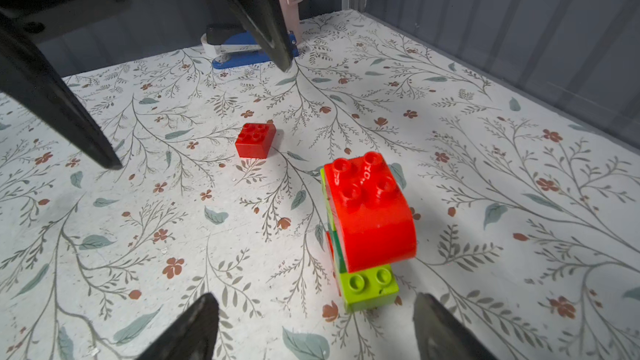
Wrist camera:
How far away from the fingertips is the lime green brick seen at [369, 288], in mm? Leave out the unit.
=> 56
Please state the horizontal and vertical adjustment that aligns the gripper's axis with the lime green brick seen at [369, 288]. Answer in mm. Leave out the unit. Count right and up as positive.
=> (29, -33)
